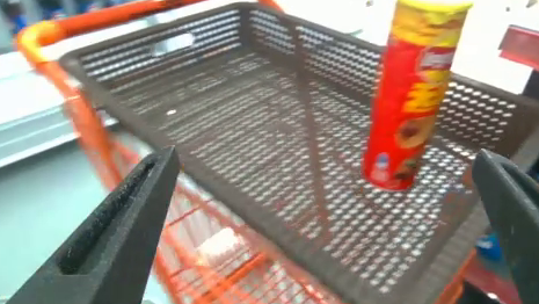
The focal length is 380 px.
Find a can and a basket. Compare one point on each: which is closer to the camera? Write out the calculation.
Can: pixel (414, 91), depth ≈ 34.3 cm
Basket: pixel (215, 120), depth ≈ 52.7 cm
Depths: 34.3 < 52.7
Closer: can
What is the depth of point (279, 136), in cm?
50.7
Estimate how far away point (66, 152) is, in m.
1.503
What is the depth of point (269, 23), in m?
0.644
